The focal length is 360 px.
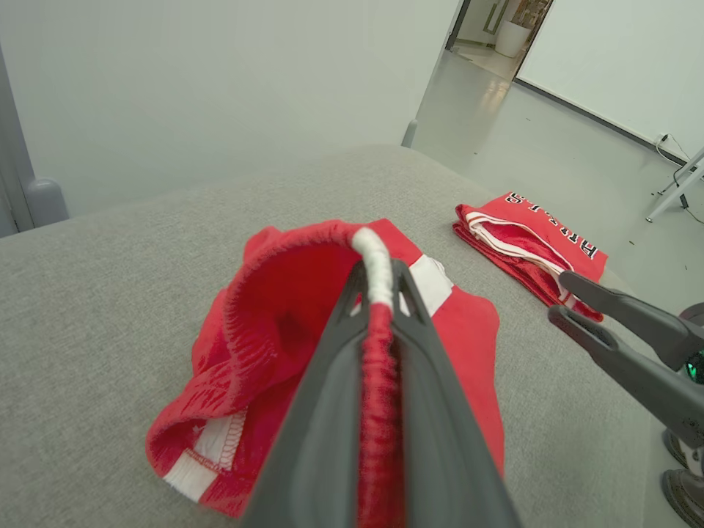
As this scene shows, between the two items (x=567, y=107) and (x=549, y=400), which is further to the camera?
(x=567, y=107)

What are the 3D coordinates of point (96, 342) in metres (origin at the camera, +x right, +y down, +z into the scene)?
(-0.154, 0.048, 0.223)

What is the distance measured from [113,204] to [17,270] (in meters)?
0.402

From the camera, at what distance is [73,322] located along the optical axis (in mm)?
229

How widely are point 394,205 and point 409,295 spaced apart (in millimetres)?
359

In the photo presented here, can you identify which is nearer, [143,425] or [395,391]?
[395,391]

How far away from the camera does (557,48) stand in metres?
3.138

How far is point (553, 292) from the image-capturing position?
373 millimetres

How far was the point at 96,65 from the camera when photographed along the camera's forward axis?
18.43 inches

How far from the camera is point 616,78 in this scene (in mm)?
2950

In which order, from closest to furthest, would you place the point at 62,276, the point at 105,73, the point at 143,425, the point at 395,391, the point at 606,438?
the point at 395,391 → the point at 143,425 → the point at 62,276 → the point at 606,438 → the point at 105,73

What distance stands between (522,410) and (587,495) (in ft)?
0.220

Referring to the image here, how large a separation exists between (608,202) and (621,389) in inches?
77.17

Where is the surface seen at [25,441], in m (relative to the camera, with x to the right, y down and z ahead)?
(-0.159, 0.087, 0.176)

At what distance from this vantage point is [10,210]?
494 mm

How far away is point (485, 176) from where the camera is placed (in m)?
1.693

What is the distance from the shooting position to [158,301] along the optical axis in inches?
10.03

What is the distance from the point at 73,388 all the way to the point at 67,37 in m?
0.459

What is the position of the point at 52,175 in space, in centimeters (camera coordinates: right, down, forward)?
(-42.5, -12.6, 51.3)

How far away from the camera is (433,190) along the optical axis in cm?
50.6

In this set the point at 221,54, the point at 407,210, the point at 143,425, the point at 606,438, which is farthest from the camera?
the point at 221,54

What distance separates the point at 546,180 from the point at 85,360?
6.846 feet

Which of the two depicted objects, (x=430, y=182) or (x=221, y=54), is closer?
(x=430, y=182)
